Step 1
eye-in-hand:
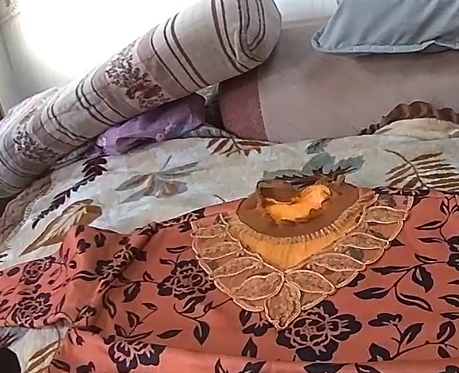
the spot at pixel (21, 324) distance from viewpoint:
16.7 inches
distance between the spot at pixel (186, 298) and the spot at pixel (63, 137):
21.2 inches
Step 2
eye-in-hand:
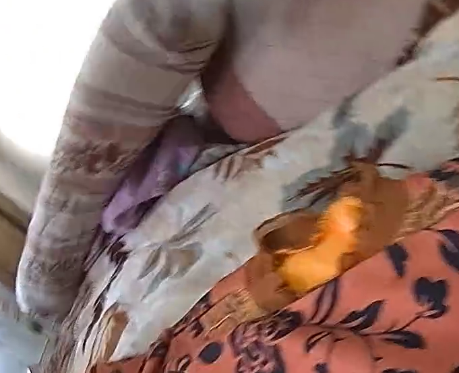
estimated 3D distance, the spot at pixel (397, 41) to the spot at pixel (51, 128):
38.7 inches
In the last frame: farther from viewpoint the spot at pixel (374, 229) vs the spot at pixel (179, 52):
the spot at pixel (179, 52)
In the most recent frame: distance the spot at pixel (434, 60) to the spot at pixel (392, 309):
12.9 inches
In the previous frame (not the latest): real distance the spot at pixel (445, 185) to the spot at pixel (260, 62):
14.7 inches
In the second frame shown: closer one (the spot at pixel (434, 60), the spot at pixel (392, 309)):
the spot at pixel (392, 309)
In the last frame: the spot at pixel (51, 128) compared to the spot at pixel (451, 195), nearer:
the spot at pixel (451, 195)
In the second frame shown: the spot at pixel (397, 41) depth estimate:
18.4 inches
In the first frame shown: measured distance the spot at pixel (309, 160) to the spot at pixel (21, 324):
18.3 inches
